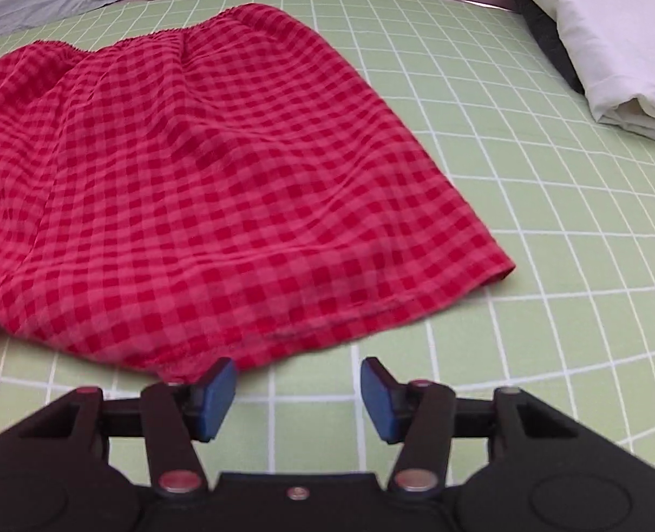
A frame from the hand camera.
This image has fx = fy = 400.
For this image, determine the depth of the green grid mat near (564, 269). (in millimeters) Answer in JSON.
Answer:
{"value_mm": 223}
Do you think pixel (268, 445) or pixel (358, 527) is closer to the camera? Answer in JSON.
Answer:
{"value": "pixel (358, 527)"}
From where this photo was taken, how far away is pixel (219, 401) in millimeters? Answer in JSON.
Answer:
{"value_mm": 102}
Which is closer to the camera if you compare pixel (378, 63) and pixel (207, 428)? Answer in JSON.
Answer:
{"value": "pixel (207, 428)"}
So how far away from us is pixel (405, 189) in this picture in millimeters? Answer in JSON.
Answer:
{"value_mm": 228}
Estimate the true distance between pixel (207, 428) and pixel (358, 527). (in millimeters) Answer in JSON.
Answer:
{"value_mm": 54}
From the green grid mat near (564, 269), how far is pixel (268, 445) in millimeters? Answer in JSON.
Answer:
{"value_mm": 200}
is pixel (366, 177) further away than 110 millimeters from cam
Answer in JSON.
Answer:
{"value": true}
